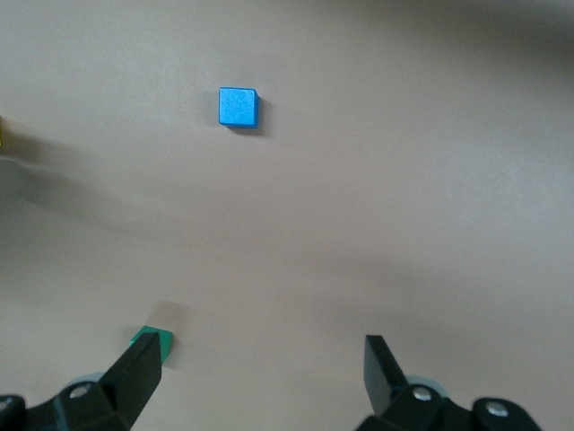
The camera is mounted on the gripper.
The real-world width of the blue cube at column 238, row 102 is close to 0.05 meters.
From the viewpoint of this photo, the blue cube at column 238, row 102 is 0.47 meters away.
